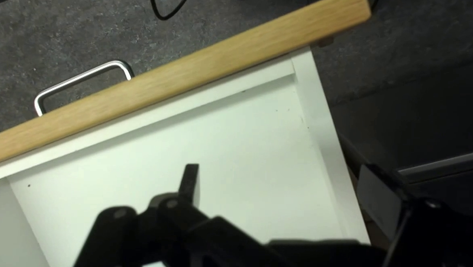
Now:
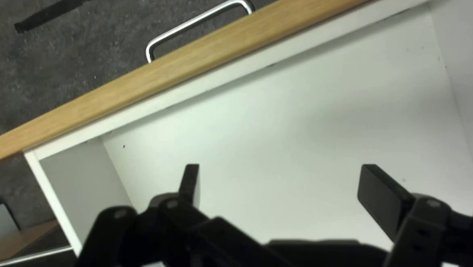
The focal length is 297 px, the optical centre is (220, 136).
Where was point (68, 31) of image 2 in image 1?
[7, 21]
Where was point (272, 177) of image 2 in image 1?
[140, 145]
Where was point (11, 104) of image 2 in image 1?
out of view
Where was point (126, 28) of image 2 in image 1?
[68, 19]
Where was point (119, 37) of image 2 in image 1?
[61, 28]
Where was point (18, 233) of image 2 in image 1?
out of view
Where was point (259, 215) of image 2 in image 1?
[132, 184]
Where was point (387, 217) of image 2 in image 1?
on the gripper
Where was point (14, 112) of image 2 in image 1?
out of view
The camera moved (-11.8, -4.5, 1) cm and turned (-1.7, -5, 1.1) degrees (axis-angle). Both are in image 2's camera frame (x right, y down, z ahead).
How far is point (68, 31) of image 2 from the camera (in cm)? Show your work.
Same point in image 1: (7, 21)
Lens distortion: small
Without the rotation = (7, 21) rotated by (1.7, 5, -1.1) degrees = (40, 21)
Disparity in x = 40 - 68 = -28 px
Pixels from centre = 40 - 220 = -180 px
Depth = (focal length × move right - pixels from centre × move ahead) / disparity = (297 × (-11.8) - (-180) × 1) / (-28) = (-3504.6 - (-180)) / (-28) = -3324.6 / (-28) = 118.7 cm
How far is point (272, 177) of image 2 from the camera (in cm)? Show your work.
Same point in image 1: (140, 145)
Lens distortion: small
Without the rotation = (140, 145) rotated by (1.7, 5, -1.1) degrees = (167, 137)
Disparity in x = 167 - 272 = -105 px
Pixels from centre = 167 - 220 = -53 px
Depth = (focal length × move right - pixels from centre × move ahead) / disparity = (297 × (-11.8) - (-53) × 1) / (-105) = (-3504.6 - (-53)) / (-105) = -3451.6 / (-105) = 32.9 cm
